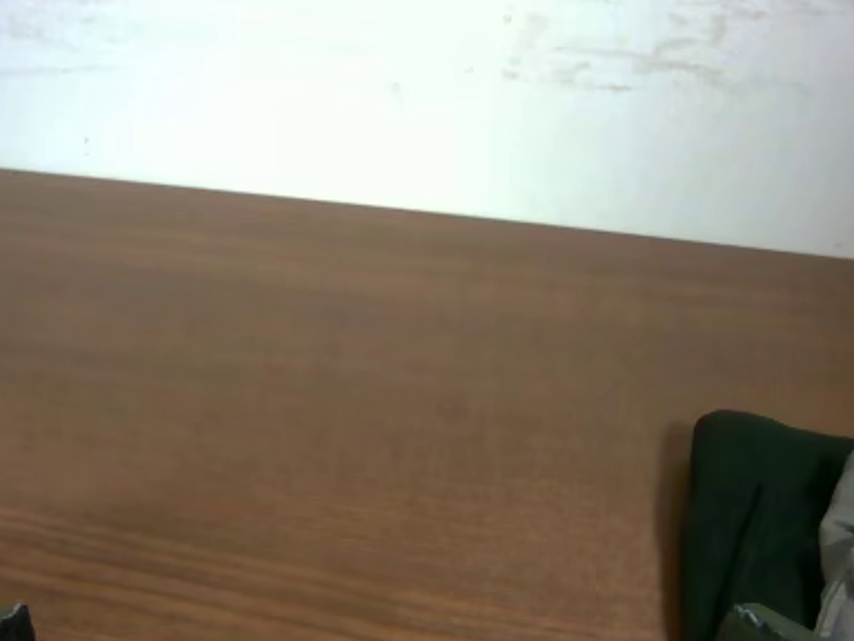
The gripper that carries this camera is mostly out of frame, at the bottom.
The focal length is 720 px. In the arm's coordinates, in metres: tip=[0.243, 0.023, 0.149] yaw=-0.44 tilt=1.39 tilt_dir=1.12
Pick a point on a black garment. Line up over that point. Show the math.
Black garment: at (766, 466)
Where the gripper would land: below the image
Gap right in the image ≈ 0.190 m
Gap up in the image ≈ 0.195 m
Image right, in the arm's axes = (cos(yaw), sin(yaw)) = (cos(-0.44), sin(-0.44)) = (0.905, -0.426)
Image up, in the arm's axes = (-sin(yaw), cos(yaw)) = (0.426, 0.905)
Move = gap right * image right + gap up * image up = 0.190 * (0.905, -0.426) + 0.195 * (0.426, 0.905) = (0.255, 0.096) m
Target = tip + move = (0.243, 0.023) + (0.255, 0.096) = (0.498, 0.119) m
Distance to move = sqrt(0.255^2 + 0.096^2) = 0.272 m
Lined up to begin with (within 0.02 m)? 0.272 >= 0.02, so no
